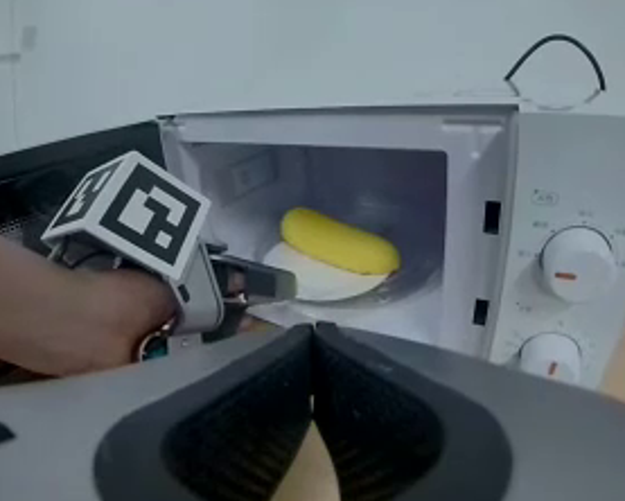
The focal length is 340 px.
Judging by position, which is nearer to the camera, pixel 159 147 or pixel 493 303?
pixel 493 303

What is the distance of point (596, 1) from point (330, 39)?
0.576 meters

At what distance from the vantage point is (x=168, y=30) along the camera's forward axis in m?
0.914

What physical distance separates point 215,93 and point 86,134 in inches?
30.34

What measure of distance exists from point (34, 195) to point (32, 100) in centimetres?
228.0

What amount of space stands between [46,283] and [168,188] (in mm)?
87

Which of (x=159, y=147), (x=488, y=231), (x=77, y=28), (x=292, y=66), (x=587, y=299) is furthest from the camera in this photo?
(x=77, y=28)

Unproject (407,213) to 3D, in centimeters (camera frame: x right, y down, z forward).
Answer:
(13.6, -5.0, 48.0)

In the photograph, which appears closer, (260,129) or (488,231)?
(488,231)

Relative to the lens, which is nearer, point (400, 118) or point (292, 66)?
point (400, 118)

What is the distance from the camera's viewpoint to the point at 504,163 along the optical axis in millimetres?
179

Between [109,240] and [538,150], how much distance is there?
0.222m

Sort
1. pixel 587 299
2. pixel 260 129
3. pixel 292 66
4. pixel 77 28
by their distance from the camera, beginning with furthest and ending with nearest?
pixel 77 28, pixel 292 66, pixel 260 129, pixel 587 299

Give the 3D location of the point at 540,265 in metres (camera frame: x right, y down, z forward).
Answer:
(0.123, 0.014, 0.169)

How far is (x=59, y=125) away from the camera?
1622mm

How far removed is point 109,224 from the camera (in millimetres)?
167

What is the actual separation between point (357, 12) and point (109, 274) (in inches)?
28.58

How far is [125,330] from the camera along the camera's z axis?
187 millimetres

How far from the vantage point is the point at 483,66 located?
0.561 m

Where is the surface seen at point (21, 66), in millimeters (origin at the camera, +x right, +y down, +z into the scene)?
(-1879, -1023, 1547)

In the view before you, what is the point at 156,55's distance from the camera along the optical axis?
0.989 m

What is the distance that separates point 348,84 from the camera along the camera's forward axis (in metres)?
0.720

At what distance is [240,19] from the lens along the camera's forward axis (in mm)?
769
